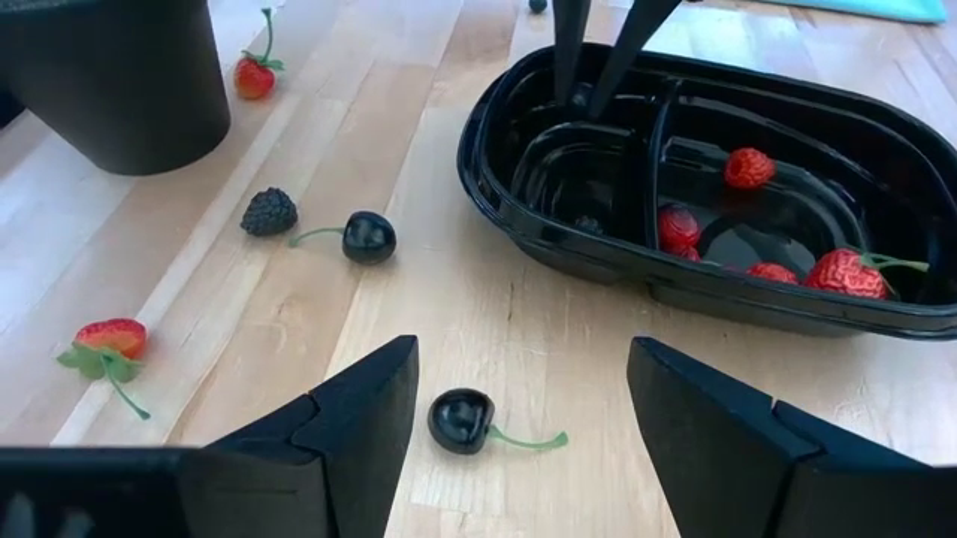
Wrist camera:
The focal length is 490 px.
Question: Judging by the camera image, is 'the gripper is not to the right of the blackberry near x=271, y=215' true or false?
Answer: false

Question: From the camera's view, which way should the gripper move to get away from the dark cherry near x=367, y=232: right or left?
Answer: right

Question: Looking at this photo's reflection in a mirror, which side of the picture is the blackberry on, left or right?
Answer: right

